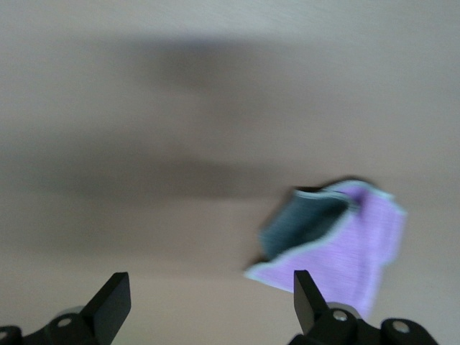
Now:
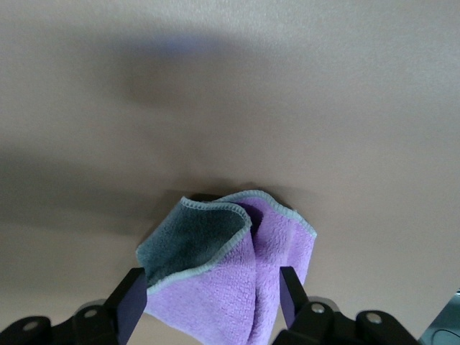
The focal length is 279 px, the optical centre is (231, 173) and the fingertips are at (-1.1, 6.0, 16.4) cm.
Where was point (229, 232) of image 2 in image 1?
[334, 213]
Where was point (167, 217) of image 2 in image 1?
[285, 206]
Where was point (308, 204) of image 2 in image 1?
[395, 186]
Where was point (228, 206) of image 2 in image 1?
[335, 195]
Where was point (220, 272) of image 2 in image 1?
[334, 243]
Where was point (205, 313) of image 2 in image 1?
[323, 276]
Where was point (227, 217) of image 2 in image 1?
[335, 203]
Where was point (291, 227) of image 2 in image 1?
[385, 205]
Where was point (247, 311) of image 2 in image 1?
[358, 272]
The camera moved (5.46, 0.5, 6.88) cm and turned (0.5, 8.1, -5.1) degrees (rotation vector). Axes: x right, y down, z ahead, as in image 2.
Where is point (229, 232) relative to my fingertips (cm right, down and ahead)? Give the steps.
Same point in image 1: (334, 213)
Lens distortion: small
Without the rotation = (334, 213) rotated by (-0.5, -8.1, 5.1) degrees = (287, 221)
Shift in x = 287 - 229 = 58 px
Pixels from centre = 287 - 231 = 56 px
Depth = (focal length * move right - pixels from centre * move ahead) / shift = (279 * 5.46 - 56 * 6.88) / 58 = (1523.34 - 385.28) / 58 = 1138.06 / 58 = 19.6 cm
Right of the camera = (x - centre x) * depth / focal length = (229 - 231) * 19.6 / 279 = -0.1 cm
Down from the camera = (y - centre y) * depth / focal length = (232 - 173) * 19.6 / 279 = 4.1 cm
Offset = (right, down, depth) - fingertips = (-0.1, 4.1, 19.6) - (-1.1, 6.0, 16.4) = (1.0, -1.9, 3.2) cm
Is that point where the fingertips would close? no
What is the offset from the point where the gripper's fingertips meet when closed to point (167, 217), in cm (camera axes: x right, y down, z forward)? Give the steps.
Same point in image 1: (285, 206)
Lens distortion: small
Without the rotation = (285, 206) rotated by (-0.5, -8.1, 5.1) degrees = (242, 211)
Shift in x = 242 - 167 = 75 px
Pixels from centre = 242 - 231 = 11 px
Depth = (focal length * move right - pixels from centre * move ahead) / shift = (279 * 5.46 - 11 * 6.88) / 75 = (1523.34 - 75.68) / 75 = 1447.66 / 75 = 19.3 cm
Right of the camera = (x - centre x) * depth / focal length = (167 - 231) * 19.3 / 279 = -4.4 cm
Down from the camera = (y - centre y) * depth / focal length = (217 - 173) * 19.3 / 279 = 3.0 cm
Offset = (right, down, depth) - fingertips = (-4.4, 3.0, 19.3) - (-1.1, 6.0, 16.4) = (-3.3, -3.0, 2.9) cm
Is that point where the fingertips would close? no
